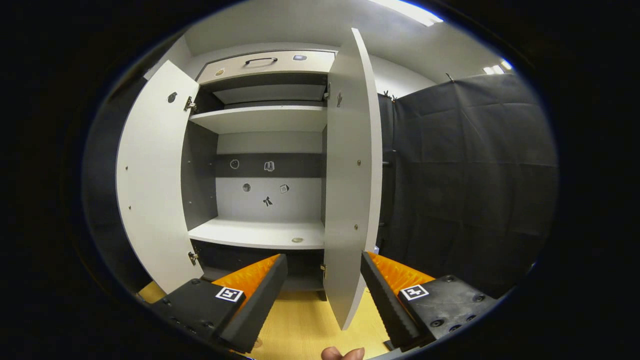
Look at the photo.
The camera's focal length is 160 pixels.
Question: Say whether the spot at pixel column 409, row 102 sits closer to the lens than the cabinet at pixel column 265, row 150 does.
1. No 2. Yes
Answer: 1. No

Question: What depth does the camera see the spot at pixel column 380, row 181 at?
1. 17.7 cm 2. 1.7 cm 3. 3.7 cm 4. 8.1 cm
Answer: 1. 17.7 cm

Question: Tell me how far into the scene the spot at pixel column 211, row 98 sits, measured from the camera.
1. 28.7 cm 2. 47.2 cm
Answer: 2. 47.2 cm

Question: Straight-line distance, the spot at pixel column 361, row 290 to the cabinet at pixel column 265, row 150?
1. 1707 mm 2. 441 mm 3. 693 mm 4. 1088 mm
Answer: 3. 693 mm

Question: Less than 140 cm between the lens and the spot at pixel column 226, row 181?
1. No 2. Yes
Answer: 2. Yes

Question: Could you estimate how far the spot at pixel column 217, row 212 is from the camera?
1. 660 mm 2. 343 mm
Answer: 1. 660 mm

